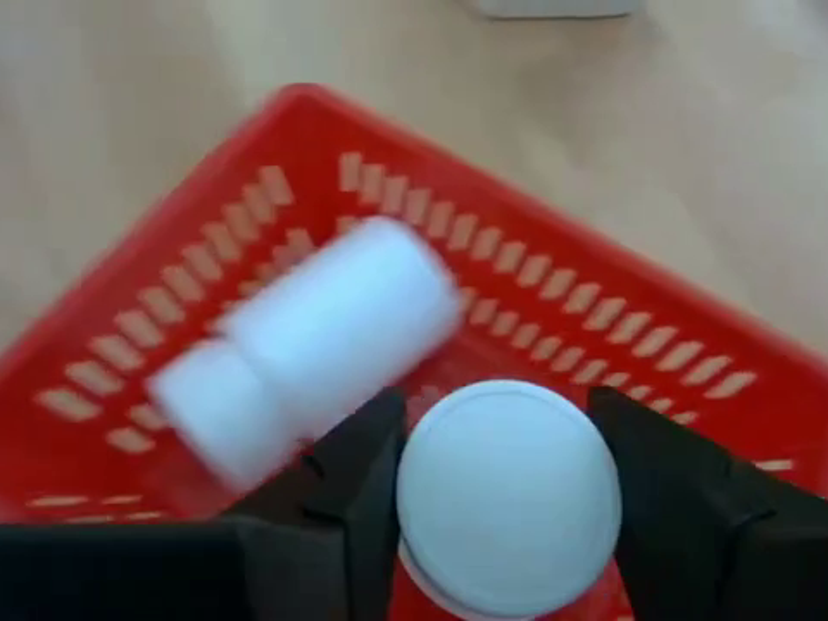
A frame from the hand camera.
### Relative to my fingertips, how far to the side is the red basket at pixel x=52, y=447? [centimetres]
left by 9.1

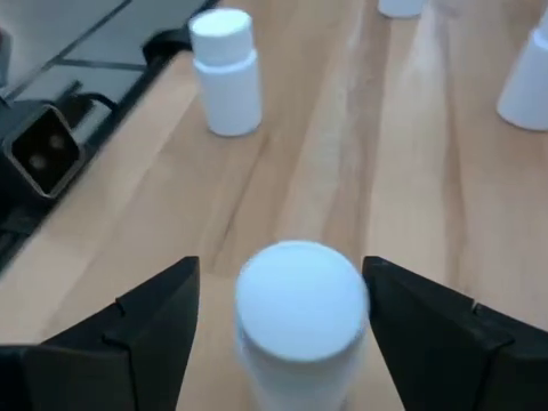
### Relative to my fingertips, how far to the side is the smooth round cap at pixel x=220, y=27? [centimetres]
left by 2.4

